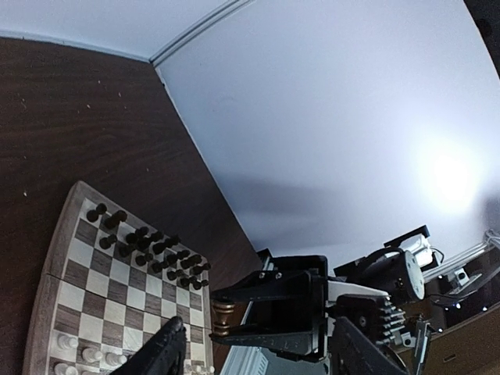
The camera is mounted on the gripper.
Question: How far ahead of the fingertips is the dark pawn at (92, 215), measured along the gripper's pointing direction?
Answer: 19.3 centimetres

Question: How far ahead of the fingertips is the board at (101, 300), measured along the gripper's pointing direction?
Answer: 12.2 centimetres

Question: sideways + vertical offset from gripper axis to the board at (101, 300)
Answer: Left 19.1 centimetres, down 13.8 centimetres

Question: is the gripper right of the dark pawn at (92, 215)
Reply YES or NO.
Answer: YES

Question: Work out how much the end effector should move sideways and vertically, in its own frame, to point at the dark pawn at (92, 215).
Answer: Left 21.7 centimetres, down 5.9 centimetres

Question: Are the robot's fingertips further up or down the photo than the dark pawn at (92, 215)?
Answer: Down

